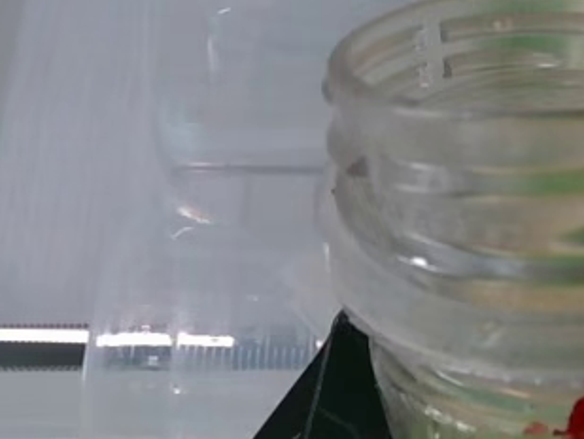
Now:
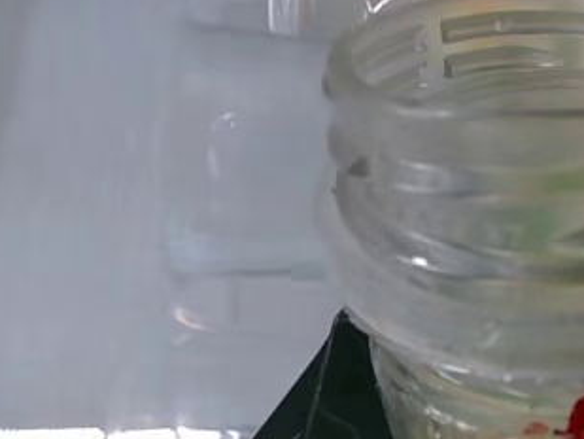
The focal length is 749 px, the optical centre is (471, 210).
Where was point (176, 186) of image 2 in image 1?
[171, 78]
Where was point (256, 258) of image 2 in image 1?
[254, 154]
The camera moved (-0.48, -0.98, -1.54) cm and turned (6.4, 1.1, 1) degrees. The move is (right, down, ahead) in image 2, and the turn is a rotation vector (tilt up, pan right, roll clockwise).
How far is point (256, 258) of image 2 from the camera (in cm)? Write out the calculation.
In image 1: (254, 154)
Lens distortion: small
With the camera's turn undone = (254, 154) rotated by (-6.4, -1.1, -1) degrees = (239, 242)
Shift in x = 239 - 256 = -17 px
Pixels from centre = 239 - 471 = -232 px
Depth = (focal length * move right - pixels from centre * move ahead) / shift = (749 * (-0.48) - (-232) * (-1.54)) / (-17) = (-359.52 - 357.28) / (-17) = -716.8 / (-17) = 42.2 cm
